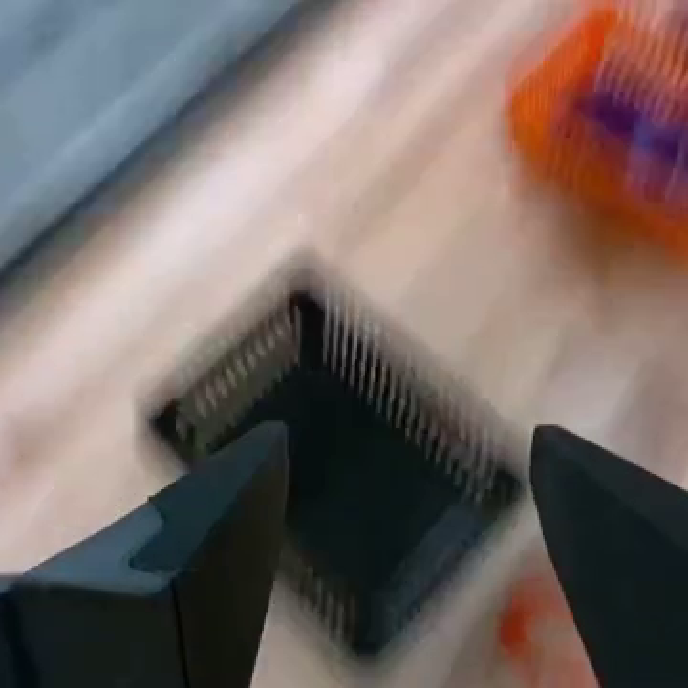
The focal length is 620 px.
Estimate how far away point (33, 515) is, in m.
0.332
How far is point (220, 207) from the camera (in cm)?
40.1
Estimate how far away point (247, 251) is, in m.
0.387
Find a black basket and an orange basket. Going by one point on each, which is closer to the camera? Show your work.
Black basket: pixel (404, 484), depth ≈ 32.4 cm
Orange basket: pixel (671, 125), depth ≈ 35.9 cm
Comparison: 32.4 < 35.9
Answer: black basket
